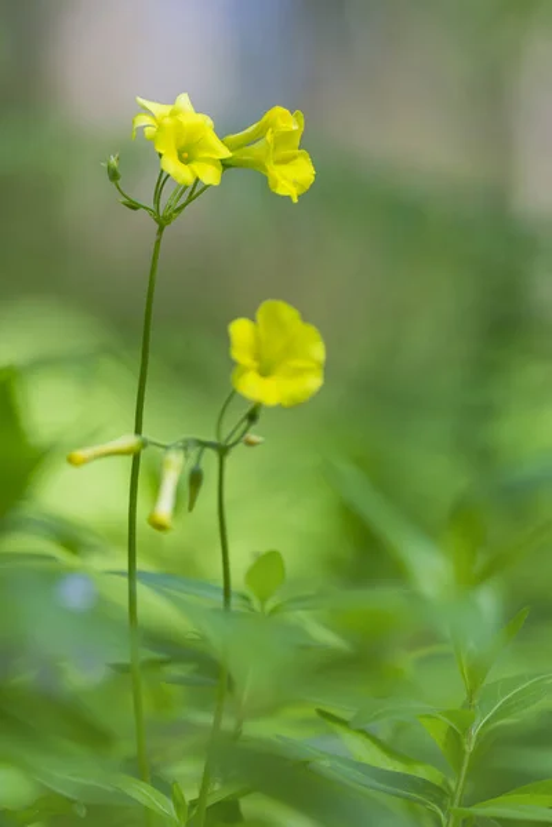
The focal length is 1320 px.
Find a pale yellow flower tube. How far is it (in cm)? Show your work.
Position in the image: (167, 489)
Endpoints: (159, 529), (177, 448)
Span in pixels = sqrt((177 - 159)^2 + (529 - 448)^2) = 83 px
Actual span: about 2.2 cm
Distance = focal length * actual span / span in pixels = 1320 * 2.2 / 83 = 35.0 cm
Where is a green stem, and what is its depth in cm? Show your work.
Position in the image: (133, 518)
Endpoints: (141, 775), (158, 225)
Span in pixels = sqrt((158 - 141)^2 + (775 - 225)^2) = 550 px
Actual span: about 14.5 cm
Distance = focal length * actual span / span in pixels = 1320 * 14.5 / 550 = 34.8 cm
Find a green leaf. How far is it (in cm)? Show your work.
Position in the image: (367, 776)
Endpoints: (280, 746), (447, 802)
Span in pixels = sqrt((447 - 280)^2 + (802 - 746)^2) = 176 px
Actual span: about 4.6 cm
Distance = focal length * actual span / span in pixels = 1320 * 4.6 / 176 = 34.5 cm
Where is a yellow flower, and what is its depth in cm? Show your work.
Position in the image: (276, 356)
Endpoints: (260, 308), (294, 404)
Span in pixels = sqrt((294 - 260)^2 + (404 - 308)^2) = 102 px
Actual span: about 2.8 cm
Distance = focal length * actual span / span in pixels = 1320 * 2.8 / 102 = 36.2 cm
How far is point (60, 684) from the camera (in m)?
0.465
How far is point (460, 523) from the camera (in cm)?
43.2
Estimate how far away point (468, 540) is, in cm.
42.8
